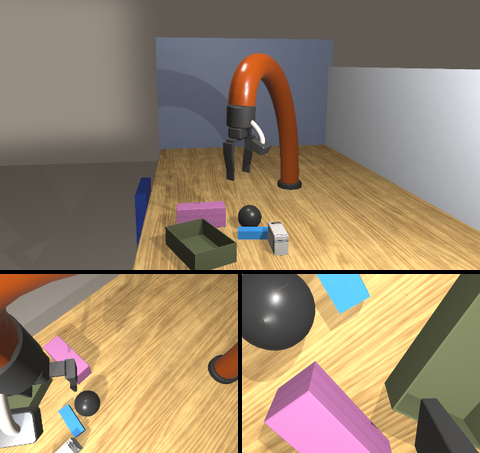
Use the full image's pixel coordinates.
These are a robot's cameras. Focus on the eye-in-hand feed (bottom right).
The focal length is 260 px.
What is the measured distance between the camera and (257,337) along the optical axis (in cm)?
18.2

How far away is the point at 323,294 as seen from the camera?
9.21 inches

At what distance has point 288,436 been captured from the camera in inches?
9.07

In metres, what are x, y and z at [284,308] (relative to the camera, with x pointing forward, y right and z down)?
(0.175, -0.053, -0.038)

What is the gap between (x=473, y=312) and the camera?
0.248 m

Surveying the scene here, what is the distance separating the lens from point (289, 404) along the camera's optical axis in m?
0.217

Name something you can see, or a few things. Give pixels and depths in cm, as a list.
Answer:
- tray [472,350]: 26.5 cm
- ball [271,307]: 17.2 cm

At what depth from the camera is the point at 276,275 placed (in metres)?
0.178

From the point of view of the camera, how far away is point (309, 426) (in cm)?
22.7

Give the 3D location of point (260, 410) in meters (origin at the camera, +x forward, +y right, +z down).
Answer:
(0.286, -0.114, 0.053)

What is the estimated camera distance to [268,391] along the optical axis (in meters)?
0.276
